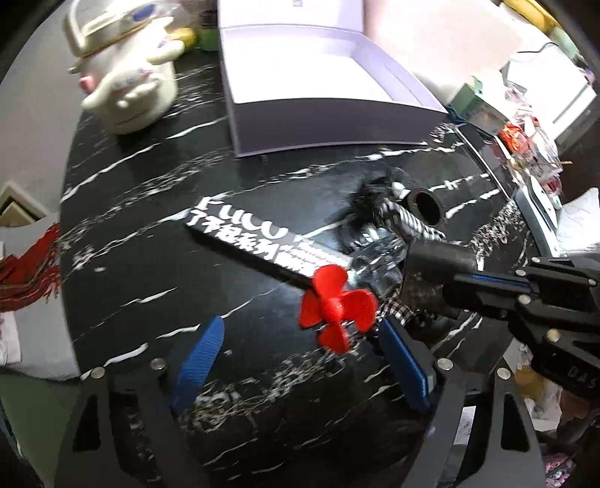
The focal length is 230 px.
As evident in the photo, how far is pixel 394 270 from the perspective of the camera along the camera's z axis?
0.165 metres

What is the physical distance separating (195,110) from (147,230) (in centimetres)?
14.7

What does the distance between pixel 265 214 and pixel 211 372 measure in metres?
0.122

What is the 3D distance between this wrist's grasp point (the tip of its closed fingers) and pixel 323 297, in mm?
19

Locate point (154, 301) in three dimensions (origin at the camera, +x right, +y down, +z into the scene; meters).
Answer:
(-0.105, 0.034, 0.141)

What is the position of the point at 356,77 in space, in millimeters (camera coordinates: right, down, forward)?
(85, -258, 258)

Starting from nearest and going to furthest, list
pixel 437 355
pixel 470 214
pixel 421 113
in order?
pixel 437 355
pixel 421 113
pixel 470 214

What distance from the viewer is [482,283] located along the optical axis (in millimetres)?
92

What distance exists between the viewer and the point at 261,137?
17.3cm

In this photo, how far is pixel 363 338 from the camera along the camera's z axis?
15.5 centimetres

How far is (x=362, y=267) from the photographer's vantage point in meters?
0.164

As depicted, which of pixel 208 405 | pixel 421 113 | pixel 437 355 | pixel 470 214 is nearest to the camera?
pixel 208 405

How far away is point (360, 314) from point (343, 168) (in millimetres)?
134

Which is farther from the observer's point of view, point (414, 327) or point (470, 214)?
point (470, 214)

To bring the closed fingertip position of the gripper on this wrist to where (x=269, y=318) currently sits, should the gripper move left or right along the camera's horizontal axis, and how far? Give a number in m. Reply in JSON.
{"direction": "left", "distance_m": 0.020}

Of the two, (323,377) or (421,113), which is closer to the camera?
(323,377)

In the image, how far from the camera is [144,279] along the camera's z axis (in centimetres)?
14.4

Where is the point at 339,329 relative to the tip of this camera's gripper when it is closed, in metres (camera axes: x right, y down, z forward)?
(0.025, 0.011, 0.002)

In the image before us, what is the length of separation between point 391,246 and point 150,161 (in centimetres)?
22.6

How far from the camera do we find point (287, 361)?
5.66 inches

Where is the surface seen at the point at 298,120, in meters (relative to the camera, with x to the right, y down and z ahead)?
(-0.001, -0.109, 0.165)

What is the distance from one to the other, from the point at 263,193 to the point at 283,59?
0.246 metres

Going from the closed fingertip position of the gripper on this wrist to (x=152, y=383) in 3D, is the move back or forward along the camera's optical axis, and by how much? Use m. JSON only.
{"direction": "back", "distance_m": 0.071}

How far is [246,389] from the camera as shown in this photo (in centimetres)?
13.4

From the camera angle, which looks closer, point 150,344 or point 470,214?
point 150,344

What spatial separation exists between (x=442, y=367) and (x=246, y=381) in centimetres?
12.1

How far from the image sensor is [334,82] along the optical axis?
24.3 centimetres
